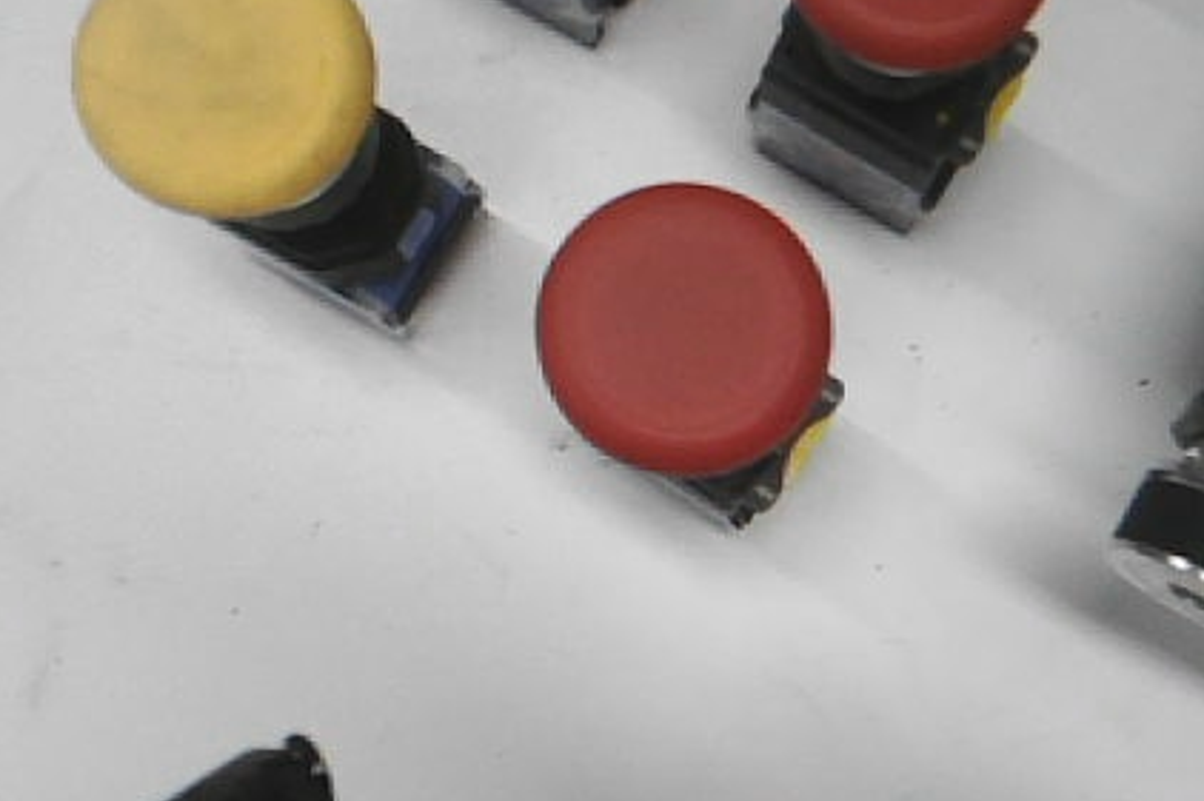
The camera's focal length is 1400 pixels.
1. Suppose the red button located at (680,300) gets towed away from the yellow button located at (223,55). Which side of the red button located at (680,300) is at the front, left or right?
Right.
2. Once the image is turned upside down by a half-turn rotation, is the yellow button located at (223,55) on the right or left of the red button located at (680,300)?
Right.
